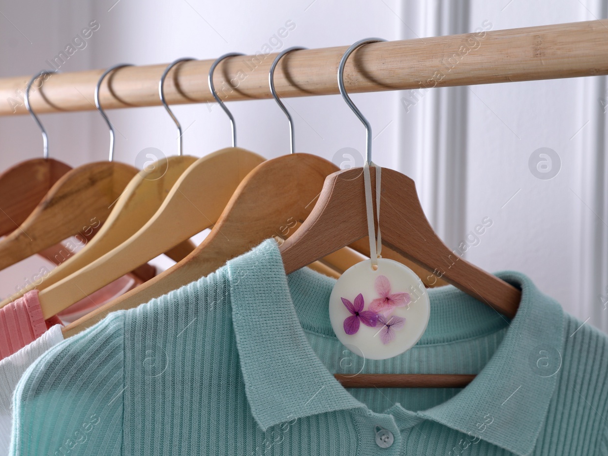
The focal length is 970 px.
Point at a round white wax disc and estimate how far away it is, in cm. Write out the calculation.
Location: (379, 309)
Opposite edges: (329, 319), (429, 298)
Size in pixels = sqrt((429 - 329)**2 + (319 - 298)**2) = 102 px
Real size ~ 5.7 cm
Distance from the camera = focal length * real size / size in pixels = 970 * 5.7 / 102 = 54.2 cm
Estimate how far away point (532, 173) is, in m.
0.77
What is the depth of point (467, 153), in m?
0.82
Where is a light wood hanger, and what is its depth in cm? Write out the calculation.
Location: (245, 221)
Opposite edges: (66, 334), (325, 160)
Size in pixels = sqrt((325 - 66)**2 + (334 - 160)**2) = 312 px
Real size ~ 18.8 cm
Distance from the camera = focal length * real size / size in pixels = 970 * 18.8 / 312 = 58.4 cm
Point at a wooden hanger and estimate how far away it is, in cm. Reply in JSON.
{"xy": [125, 257], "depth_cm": 60.2}
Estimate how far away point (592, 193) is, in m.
0.73
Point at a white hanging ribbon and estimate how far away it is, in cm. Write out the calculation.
Location: (369, 208)
Opposite edges: (370, 161), (375, 267)
Size in pixels = sqrt((375 - 370)**2 + (267 - 161)**2) = 106 px
Real size ~ 6.0 cm
Distance from the camera = focal length * real size / size in pixels = 970 * 6.0 / 106 = 54.9 cm
